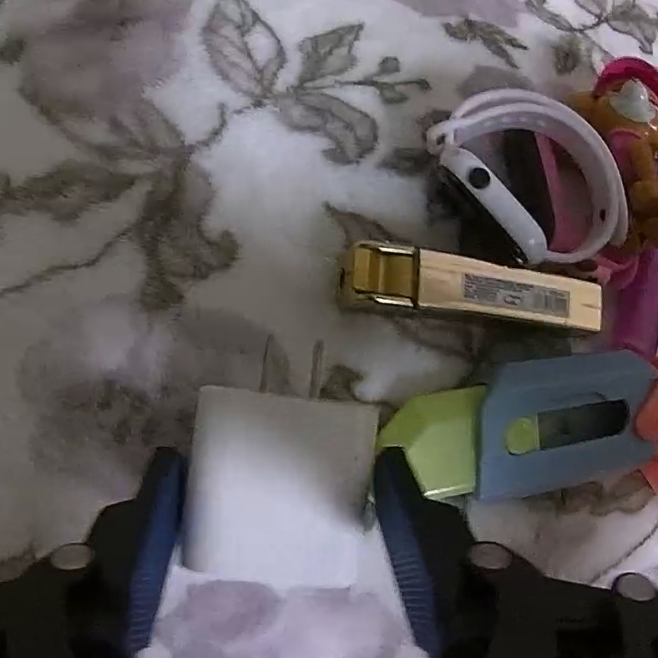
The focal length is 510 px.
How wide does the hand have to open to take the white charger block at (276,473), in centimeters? 3.9 cm
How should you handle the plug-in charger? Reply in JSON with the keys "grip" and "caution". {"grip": "Hold it by the flat sides of its body", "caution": "Avoid pressing on or bending the metal prongs"}
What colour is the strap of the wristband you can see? The wristband's strap is white.
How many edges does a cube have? A cube has twelve edges.
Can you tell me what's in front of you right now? I see a white plug-in charger between my gripper's jaws, with a white wristband, a small gold and wood-coloured object, a blue and green plastic item and a brown toy figure nearby on a floral cloth.
